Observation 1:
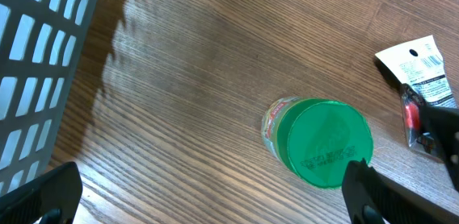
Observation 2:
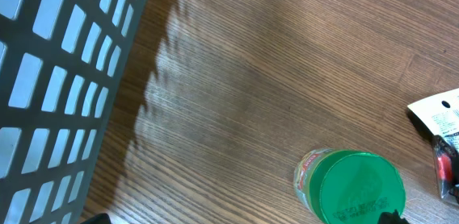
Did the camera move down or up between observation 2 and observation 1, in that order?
down
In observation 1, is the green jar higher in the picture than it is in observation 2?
yes
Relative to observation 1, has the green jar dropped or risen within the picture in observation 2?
dropped
